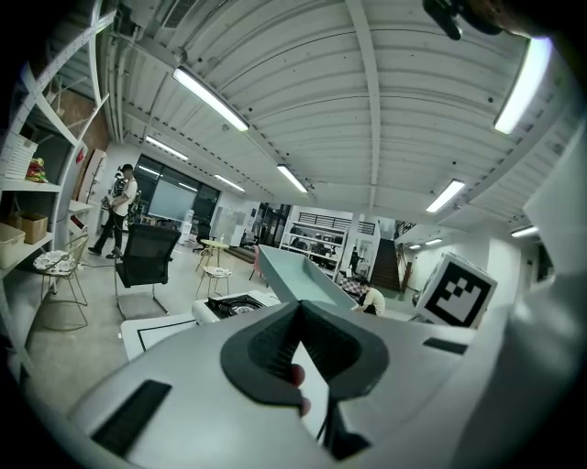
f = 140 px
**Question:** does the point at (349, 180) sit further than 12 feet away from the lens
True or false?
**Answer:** False

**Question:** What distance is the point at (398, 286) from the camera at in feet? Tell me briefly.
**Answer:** The point at (398, 286) is at a depth of 13 feet.

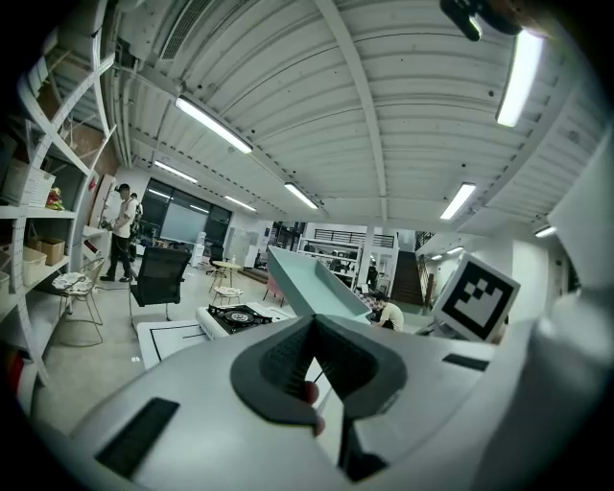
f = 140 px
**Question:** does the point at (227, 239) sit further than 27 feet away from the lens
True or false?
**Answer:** False

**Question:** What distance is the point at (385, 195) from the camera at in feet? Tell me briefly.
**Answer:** The point at (385, 195) is at a depth of 9 feet.

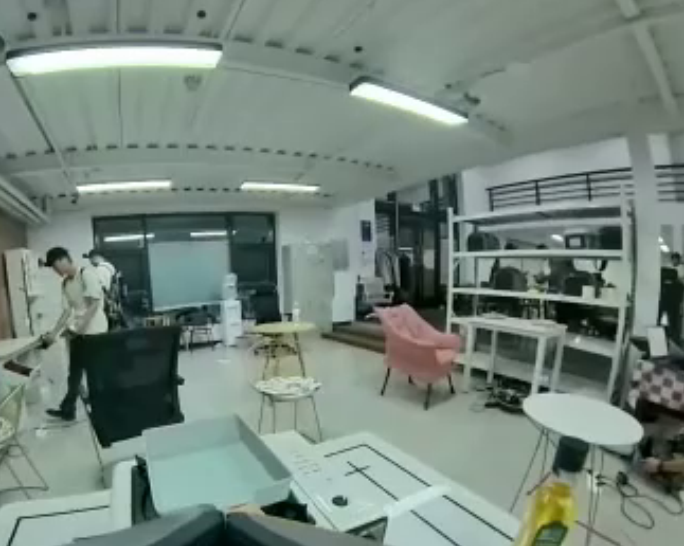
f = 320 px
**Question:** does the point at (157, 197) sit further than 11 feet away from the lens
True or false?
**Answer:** True

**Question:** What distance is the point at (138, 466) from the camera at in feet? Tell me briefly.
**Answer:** The point at (138, 466) is at a depth of 1 foot.

